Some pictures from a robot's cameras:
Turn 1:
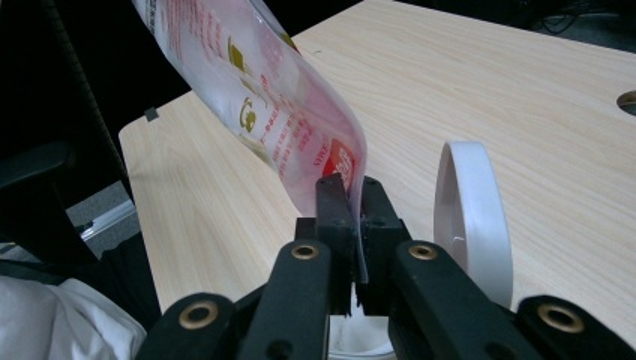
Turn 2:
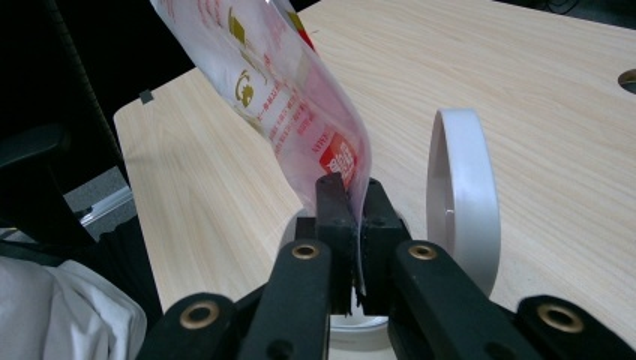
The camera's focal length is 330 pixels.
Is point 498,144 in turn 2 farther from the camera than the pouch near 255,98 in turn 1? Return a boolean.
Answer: true
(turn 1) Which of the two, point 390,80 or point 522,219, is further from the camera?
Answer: point 390,80
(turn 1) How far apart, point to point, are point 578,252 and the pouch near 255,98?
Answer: 0.271 metres
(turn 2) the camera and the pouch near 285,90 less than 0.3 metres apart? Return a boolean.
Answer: true
